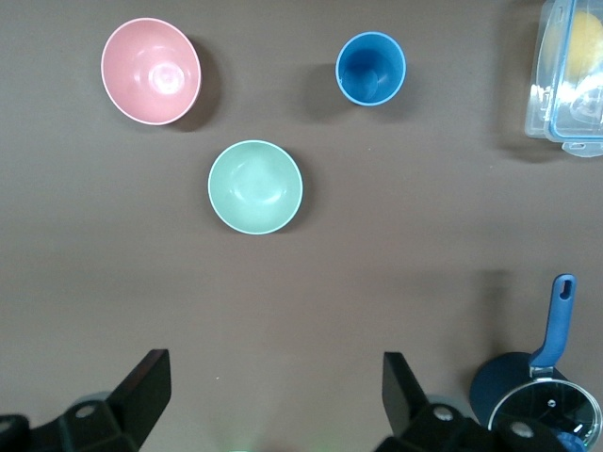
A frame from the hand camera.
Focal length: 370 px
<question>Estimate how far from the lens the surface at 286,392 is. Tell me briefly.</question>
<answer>The depth is 65.3 cm.</answer>
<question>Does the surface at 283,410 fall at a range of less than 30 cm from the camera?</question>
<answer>nope</answer>
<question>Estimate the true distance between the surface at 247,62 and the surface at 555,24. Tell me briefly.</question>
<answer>Looks like 41.3 cm.</answer>
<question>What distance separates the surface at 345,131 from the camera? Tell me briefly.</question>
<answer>The depth is 55.1 cm.</answer>
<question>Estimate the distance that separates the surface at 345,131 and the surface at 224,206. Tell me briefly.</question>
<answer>~21.3 cm</answer>
